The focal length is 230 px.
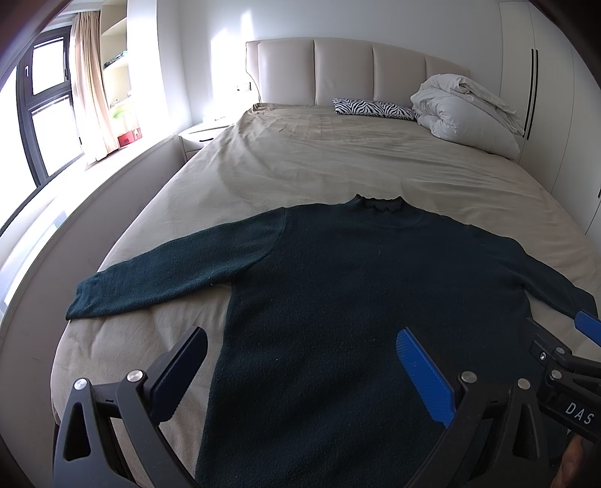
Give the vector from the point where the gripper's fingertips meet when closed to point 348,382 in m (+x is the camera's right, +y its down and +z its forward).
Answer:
(0.045, 0.079, 0.056)

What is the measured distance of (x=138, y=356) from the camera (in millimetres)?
207

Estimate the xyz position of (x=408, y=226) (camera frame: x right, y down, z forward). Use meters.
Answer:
(0.189, -0.057, 0.369)

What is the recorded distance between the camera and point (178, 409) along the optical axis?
0.17 meters

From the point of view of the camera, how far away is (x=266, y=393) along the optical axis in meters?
0.19

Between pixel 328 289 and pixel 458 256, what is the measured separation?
22.8 cm

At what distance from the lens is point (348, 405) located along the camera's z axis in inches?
6.68

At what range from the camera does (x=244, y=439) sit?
0.15m

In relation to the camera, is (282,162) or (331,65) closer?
(282,162)

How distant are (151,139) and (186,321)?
198.3cm

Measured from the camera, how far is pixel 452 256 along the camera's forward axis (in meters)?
0.31

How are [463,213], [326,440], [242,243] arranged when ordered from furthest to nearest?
[463,213]
[242,243]
[326,440]

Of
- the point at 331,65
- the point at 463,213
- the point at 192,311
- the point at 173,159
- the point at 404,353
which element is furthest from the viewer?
the point at 173,159

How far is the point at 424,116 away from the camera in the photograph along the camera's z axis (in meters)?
1.11

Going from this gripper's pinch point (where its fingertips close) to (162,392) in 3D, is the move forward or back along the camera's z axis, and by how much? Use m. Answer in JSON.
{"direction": "back", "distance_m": 0.068}

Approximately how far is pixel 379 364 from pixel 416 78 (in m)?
1.95

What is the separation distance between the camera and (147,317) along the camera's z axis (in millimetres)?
247

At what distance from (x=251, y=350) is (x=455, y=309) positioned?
24.1 centimetres

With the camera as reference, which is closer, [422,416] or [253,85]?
[422,416]

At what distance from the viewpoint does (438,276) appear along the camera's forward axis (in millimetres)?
270

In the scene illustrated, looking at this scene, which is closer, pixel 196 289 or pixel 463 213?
pixel 196 289

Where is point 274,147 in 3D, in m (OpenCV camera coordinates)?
(-0.087, -0.369, 0.697)

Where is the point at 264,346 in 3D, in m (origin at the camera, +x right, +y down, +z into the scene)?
(-0.037, 0.090, 0.224)

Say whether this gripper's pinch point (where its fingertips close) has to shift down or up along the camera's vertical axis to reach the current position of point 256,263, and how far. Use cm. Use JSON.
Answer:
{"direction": "up", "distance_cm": 2.9}

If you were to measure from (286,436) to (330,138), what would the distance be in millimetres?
928

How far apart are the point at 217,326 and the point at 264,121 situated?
1.21 meters

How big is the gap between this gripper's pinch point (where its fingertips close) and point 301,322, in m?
0.11
